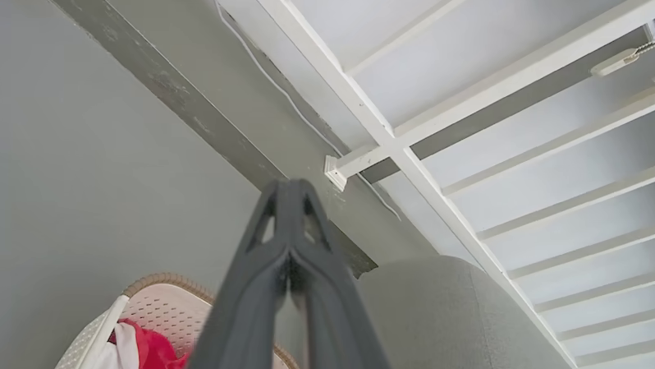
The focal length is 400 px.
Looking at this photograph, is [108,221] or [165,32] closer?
[108,221]

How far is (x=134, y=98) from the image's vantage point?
2.129ft

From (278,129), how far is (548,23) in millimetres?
662

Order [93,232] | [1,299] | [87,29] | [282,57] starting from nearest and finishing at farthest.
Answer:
[1,299] < [93,232] < [87,29] < [282,57]

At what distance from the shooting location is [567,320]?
51.42 inches

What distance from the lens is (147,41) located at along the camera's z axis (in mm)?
629

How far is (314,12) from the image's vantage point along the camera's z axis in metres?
0.96

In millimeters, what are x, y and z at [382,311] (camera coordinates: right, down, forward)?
(91, 213, 703)

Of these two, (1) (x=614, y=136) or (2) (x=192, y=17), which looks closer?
(2) (x=192, y=17)

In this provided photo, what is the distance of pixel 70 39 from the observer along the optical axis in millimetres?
585

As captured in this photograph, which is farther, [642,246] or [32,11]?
[642,246]

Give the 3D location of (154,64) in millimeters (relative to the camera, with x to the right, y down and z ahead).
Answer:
(-297, -208, 654)

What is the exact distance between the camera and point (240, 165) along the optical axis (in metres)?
0.79

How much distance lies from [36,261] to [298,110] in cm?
65.3

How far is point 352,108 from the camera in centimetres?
84.4

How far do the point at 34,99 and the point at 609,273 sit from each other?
1.41 meters

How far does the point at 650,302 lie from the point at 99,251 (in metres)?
1.43

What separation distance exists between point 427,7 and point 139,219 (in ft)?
2.56

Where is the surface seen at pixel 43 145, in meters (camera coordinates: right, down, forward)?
(-0.374, -0.051, 0.483)

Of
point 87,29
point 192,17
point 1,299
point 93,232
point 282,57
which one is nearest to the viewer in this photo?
point 1,299

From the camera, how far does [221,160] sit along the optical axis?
0.78 m

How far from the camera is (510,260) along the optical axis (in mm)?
1252

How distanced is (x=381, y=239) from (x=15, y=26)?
2.878 feet
